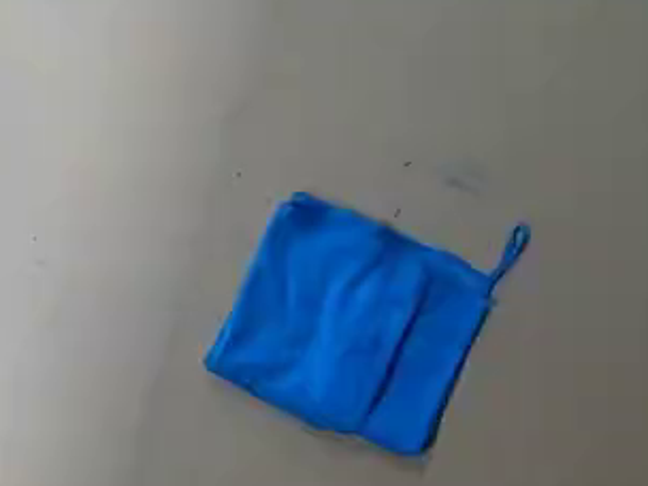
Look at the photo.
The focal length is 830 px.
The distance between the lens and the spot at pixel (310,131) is 61 centimeters.
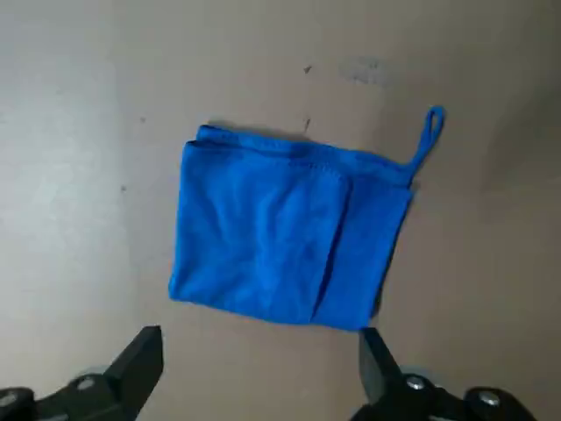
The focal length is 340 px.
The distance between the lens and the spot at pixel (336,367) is 32 centimeters.
